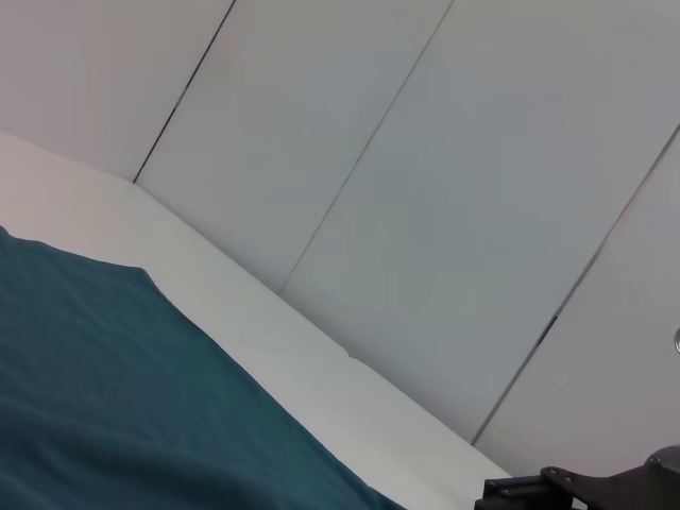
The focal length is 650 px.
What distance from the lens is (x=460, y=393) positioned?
2.927 ft

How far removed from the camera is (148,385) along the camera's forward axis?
0.47 meters

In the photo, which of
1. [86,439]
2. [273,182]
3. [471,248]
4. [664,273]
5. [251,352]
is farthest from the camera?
[273,182]

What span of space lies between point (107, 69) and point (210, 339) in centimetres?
63.9

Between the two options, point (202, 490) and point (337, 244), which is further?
point (337, 244)

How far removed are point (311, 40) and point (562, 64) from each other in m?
0.42

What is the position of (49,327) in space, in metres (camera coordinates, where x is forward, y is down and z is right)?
(0.473, 0.049, -0.205)

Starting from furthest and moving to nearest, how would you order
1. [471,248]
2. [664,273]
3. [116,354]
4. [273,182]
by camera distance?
[273,182] > [471,248] > [664,273] > [116,354]

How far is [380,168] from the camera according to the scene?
1.01 meters

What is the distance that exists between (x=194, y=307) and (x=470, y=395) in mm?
400

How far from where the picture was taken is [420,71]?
1.00 meters

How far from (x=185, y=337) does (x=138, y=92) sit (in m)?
0.68

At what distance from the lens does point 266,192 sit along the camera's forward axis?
1102 mm

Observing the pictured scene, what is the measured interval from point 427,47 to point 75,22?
1.762 ft

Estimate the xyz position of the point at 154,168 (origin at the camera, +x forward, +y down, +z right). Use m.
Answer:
(1.220, -0.172, -0.335)

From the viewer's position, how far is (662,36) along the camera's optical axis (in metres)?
0.84

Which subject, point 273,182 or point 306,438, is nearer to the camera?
point 306,438

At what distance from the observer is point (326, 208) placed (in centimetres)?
104.3

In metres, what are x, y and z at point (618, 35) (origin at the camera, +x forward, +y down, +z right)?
(0.867, -0.298, 0.379)

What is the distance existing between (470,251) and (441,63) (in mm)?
295

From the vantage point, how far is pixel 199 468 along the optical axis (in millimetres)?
369

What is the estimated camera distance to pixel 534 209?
885 millimetres

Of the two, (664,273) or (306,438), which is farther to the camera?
(664,273)
